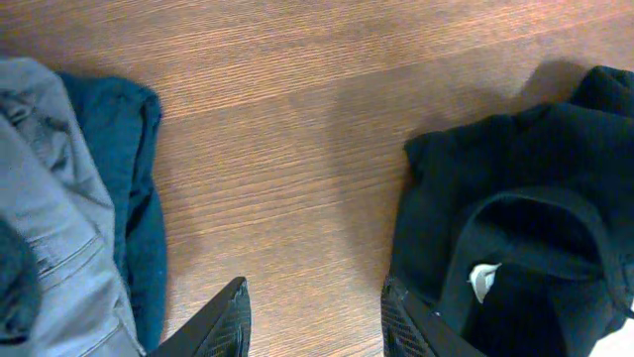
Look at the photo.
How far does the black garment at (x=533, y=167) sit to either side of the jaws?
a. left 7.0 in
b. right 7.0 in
b
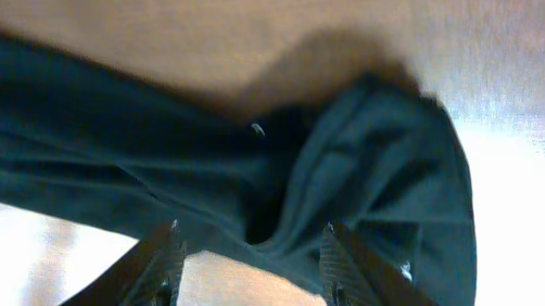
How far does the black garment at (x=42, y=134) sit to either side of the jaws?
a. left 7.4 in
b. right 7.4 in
a
